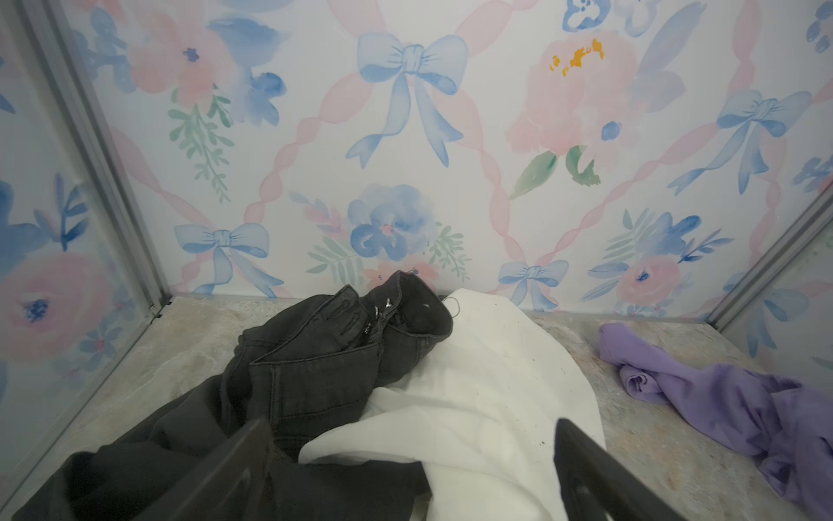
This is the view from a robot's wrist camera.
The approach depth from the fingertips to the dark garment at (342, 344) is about 18.6cm.
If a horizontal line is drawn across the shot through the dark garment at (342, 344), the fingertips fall below it.
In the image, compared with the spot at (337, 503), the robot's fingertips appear higher.
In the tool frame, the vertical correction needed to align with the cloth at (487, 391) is 20.2cm down.
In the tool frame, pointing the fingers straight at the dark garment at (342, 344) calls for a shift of 7.0cm left and 12.4cm down.
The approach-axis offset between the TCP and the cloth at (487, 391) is 19.3cm.
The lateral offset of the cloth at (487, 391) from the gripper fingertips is 9.8cm right.
